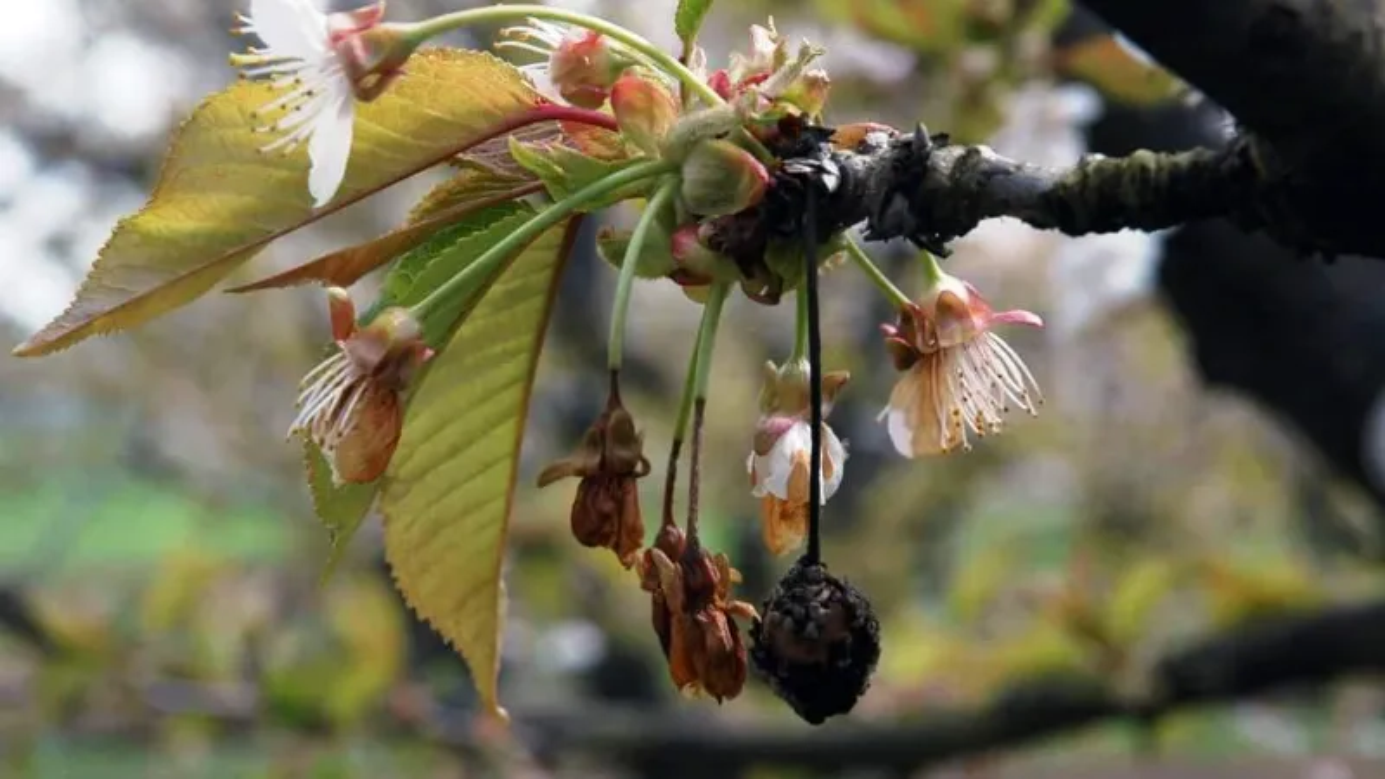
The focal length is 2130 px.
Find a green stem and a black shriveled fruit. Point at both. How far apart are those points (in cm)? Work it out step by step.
Green stem: at (535, 231), depth ≈ 16.3 cm
Black shriveled fruit: at (816, 643), depth ≈ 15.7 cm
Gap across the image ≈ 3.7 cm
Depth gap = 16.3 - 15.7 = 0.6 cm
Total distance = √(gap across the image² + depth gap²) = √(3.7² + 0.6²) = 3.7 cm
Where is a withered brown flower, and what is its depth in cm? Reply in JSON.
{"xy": [360, 390], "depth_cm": 16.5}
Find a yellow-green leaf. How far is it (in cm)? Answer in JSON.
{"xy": [274, 189], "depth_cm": 16.7}
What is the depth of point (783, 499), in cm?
17.7
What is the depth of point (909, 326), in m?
0.18
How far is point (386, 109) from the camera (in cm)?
16.6
